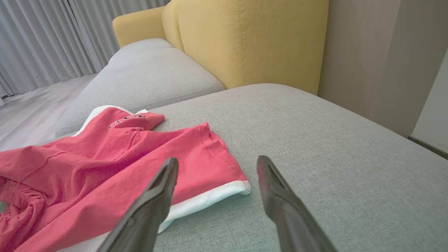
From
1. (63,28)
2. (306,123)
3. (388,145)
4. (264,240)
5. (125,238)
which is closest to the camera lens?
(125,238)

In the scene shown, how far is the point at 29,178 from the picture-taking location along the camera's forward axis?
19.5 cm

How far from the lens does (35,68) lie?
286.0 cm

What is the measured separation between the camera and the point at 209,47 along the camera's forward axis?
0.818 meters

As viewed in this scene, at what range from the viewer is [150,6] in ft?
10.157

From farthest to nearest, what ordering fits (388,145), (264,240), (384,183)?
(388,145), (384,183), (264,240)

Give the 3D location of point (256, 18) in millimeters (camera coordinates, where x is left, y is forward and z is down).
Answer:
(-86, 554, -281)

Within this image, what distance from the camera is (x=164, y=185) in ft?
0.279

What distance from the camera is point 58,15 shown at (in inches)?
108.15

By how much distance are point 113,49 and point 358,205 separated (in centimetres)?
371.6

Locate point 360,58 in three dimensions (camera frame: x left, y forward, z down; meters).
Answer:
(-0.383, 0.583, -0.189)

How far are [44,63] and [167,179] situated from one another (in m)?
4.000

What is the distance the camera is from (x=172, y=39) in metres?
1.822

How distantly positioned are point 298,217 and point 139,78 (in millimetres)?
767

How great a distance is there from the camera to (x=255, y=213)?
18.5cm

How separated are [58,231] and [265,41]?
60.2cm

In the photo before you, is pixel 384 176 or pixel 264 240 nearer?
pixel 264 240

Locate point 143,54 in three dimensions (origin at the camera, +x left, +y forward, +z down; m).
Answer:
(0.536, 1.338, -0.477)

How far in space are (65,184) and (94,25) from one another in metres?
3.599

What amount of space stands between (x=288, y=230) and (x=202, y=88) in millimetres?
629

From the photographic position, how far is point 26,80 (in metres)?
2.859

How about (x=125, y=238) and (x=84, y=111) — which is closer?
(x=125, y=238)

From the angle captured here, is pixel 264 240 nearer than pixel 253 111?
Yes
